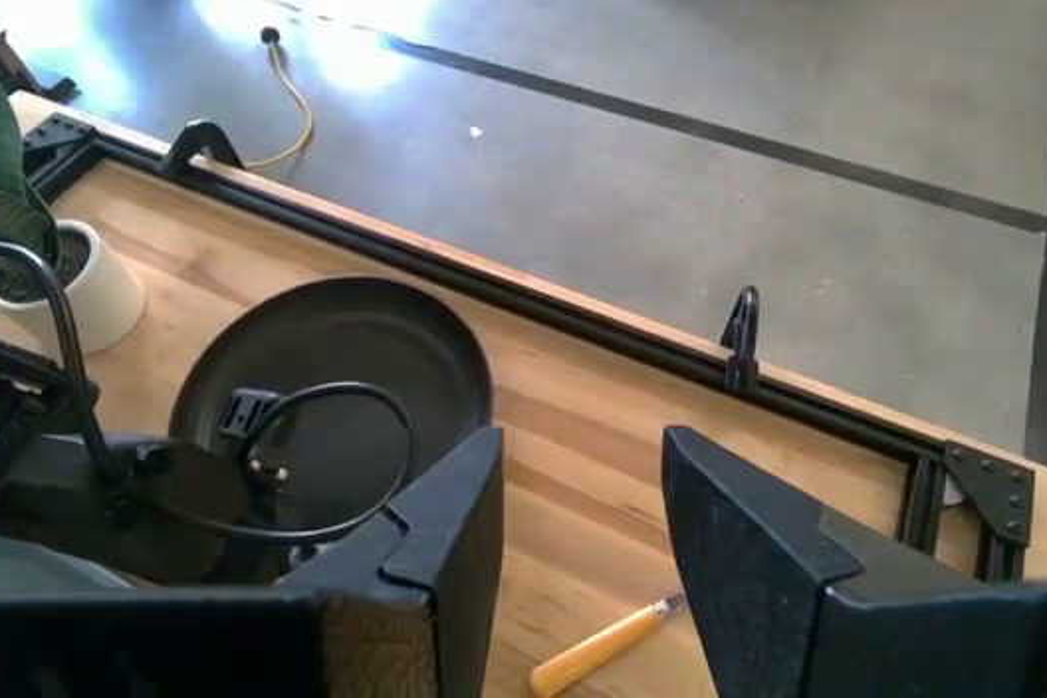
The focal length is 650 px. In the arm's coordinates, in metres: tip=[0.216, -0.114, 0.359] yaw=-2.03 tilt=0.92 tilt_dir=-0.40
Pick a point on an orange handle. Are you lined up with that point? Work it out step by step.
Orange handle: pixel (572, 665)
Going straight down, the gripper lands at: (587, 670)
Offset right in the image ≈ -0.011 m
Offset up in the image ≈ 0.004 m
Image right, in the arm's axes = (cos(yaw), sin(yaw)) = (cos(-2.03), sin(-2.03)) = (-0.443, -0.896)
Image up, in the arm's axes = (-sin(yaw), cos(yaw)) = (0.896, -0.443)
Move = offset right × image right + offset up × image up = -0.011 × (-0.443, -0.896) + 0.004 × (0.896, -0.443) = (0.008, 0.008) m
Target = tip + move = (0.216, -0.114) + (0.008, 0.008) = (0.224, -0.106) m
Length of the move = √(0.008² + 0.008²) = 0.011 m
Lined up (within 0.02 m)? 0.011 < 0.02, so yes
